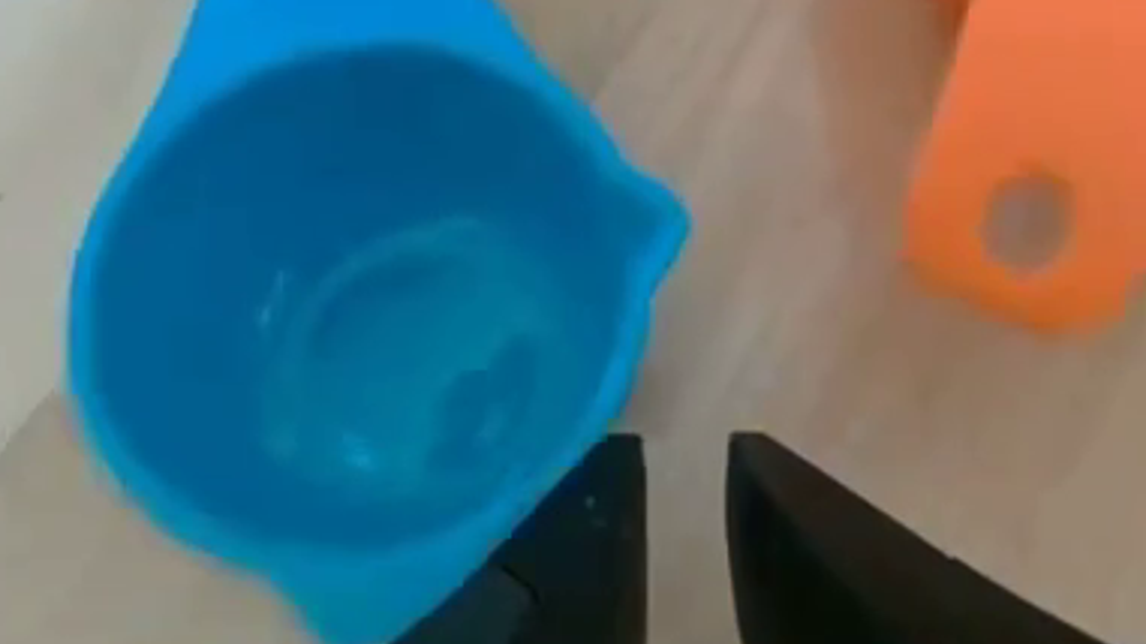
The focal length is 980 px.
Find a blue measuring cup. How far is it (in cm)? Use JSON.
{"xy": [380, 251], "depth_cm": 15.9}
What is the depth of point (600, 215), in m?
0.136
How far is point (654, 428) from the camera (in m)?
0.154
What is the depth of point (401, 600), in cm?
11.5
